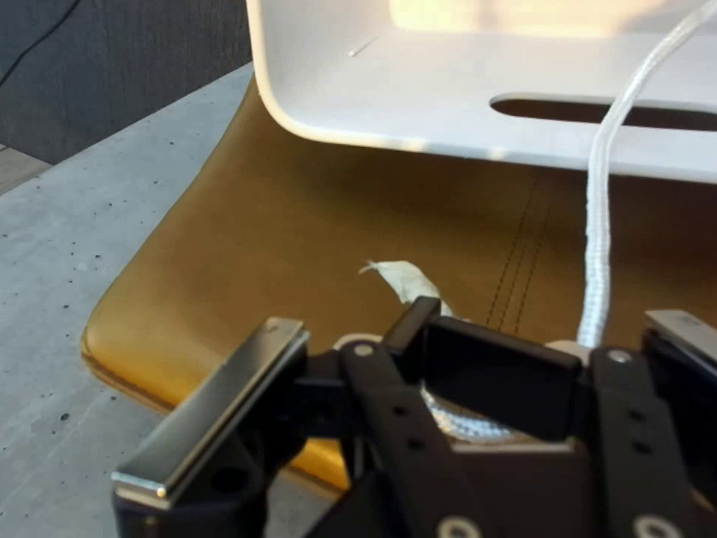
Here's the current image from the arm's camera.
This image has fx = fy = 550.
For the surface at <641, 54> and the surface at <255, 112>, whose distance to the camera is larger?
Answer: the surface at <255, 112>
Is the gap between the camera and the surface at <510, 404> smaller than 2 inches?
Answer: no
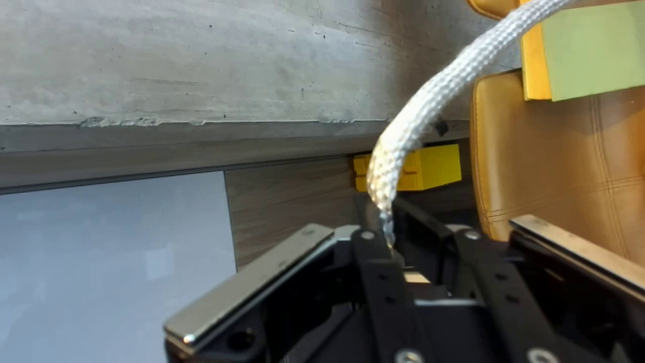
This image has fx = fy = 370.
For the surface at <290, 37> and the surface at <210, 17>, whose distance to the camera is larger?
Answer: the surface at <290, 37>
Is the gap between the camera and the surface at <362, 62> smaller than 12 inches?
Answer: no
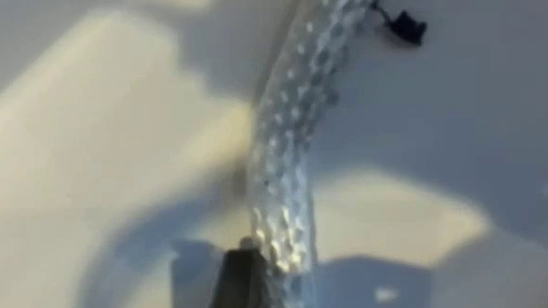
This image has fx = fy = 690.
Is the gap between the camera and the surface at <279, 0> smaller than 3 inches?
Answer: no
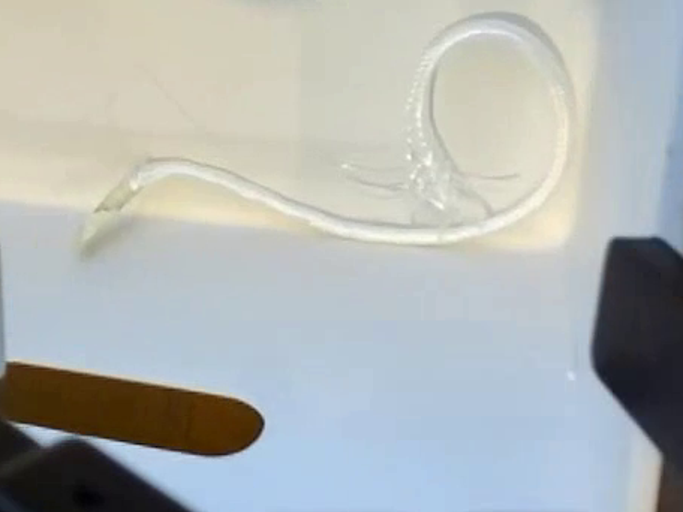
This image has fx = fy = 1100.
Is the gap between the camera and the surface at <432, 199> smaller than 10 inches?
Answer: no
